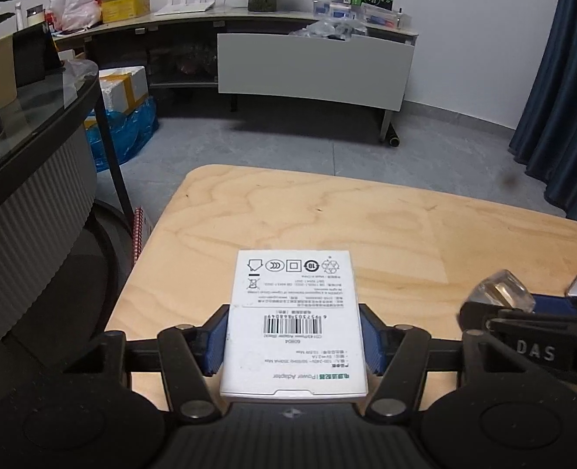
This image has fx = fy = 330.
Using depth, how far is point (427, 45) from point (431, 68)? (in centimetres)
11.5 cm

Estimate how far from the lens point (427, 45) is. (in centimetres)
117.7 cm

What's the depth to point (431, 68)? (in centimetres)
125.2 cm

I need to know: is point (168, 63) over 220 cm from the camera? Yes or no?
no

Based on this photo, what's the distance between point (312, 45) and point (139, 144)? (in centimetres)
66.9 cm

I need to know which of point (312, 45) and point (139, 144) is farther from the camera.
point (139, 144)

Estimate the distance from the camera to point (541, 145). (in centimetres)
105.2 cm

